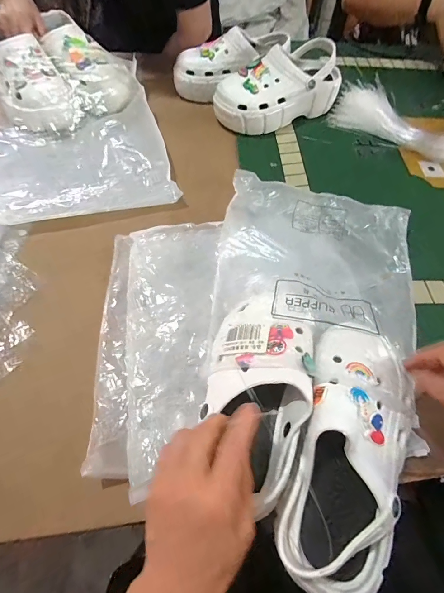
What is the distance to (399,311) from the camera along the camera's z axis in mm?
432

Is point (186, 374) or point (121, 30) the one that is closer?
point (186, 374)

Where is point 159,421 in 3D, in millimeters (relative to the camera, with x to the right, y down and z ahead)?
(-71, 142, 369)

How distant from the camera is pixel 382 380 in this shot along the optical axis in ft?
1.084

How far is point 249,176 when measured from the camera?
50.8cm

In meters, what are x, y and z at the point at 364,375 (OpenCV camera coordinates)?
(0.141, 0.078, 0.322)

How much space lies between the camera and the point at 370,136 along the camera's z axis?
65.6 centimetres

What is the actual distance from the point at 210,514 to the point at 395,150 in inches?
27.44

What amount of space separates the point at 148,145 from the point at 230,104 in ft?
0.617

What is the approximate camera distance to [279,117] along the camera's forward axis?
2.114 ft

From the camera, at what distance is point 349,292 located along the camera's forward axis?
45.0 cm

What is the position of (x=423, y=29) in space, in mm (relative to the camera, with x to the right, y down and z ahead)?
(544, -718, 876)

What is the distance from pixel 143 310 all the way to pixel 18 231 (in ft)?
0.800

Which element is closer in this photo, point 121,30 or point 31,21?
point 31,21

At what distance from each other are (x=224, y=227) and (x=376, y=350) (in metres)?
0.260

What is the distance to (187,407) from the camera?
0.383 metres

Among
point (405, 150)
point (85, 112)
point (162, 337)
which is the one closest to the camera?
point (162, 337)

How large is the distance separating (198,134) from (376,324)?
0.629 metres

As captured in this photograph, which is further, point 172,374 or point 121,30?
point 121,30

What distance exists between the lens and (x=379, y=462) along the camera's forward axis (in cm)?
29.7

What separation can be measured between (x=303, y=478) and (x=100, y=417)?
0.224m

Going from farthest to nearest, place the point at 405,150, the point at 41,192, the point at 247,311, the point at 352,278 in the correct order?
the point at 405,150, the point at 41,192, the point at 352,278, the point at 247,311

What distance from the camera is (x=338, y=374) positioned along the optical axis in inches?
12.64
